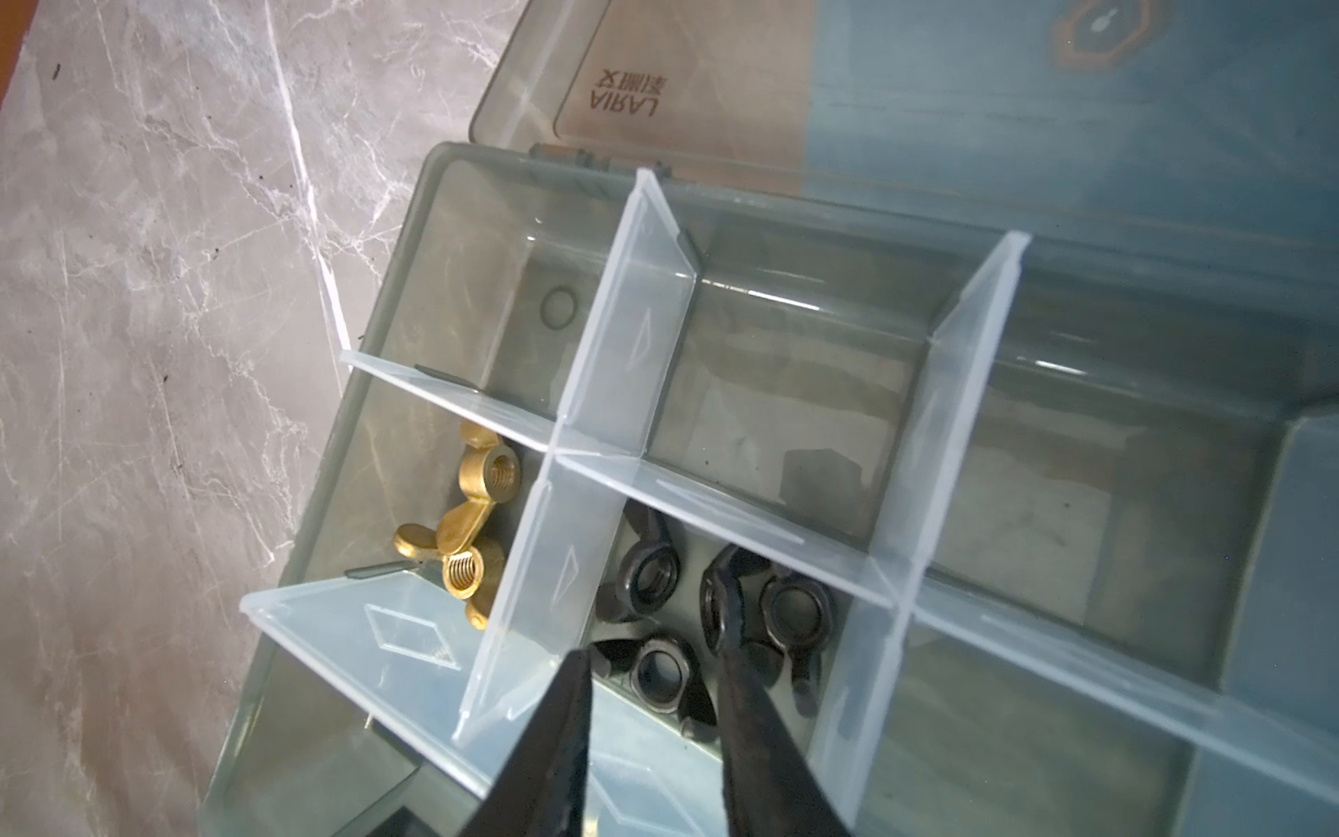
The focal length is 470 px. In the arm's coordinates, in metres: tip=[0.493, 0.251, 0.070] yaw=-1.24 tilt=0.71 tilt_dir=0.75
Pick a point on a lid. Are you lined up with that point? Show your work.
Lid: at (1127, 126)
Spot straight below the gripper: (699, 619)
Gap right in the image ≈ 0.118 m
Gap up in the image ≈ 0.124 m
Image right, in the arm's axes = (cos(yaw), sin(yaw)) = (cos(-1.24), sin(-1.24)) = (0.325, -0.946)
Image up, in the arm's axes = (-sin(yaw), cos(yaw)) = (0.946, 0.325)
Move = gap right * image right + gap up * image up = 0.118 * (0.325, -0.946) + 0.124 * (0.946, 0.325) = (0.156, -0.071) m
Target = tip + move = (0.493, 0.251) + (0.156, -0.071) = (0.649, 0.180) m
Length of the move = sqrt(0.156^2 + (-0.071)^2) = 0.171 m
Lined up (within 0.02 m)? 0.171 >= 0.02, so no
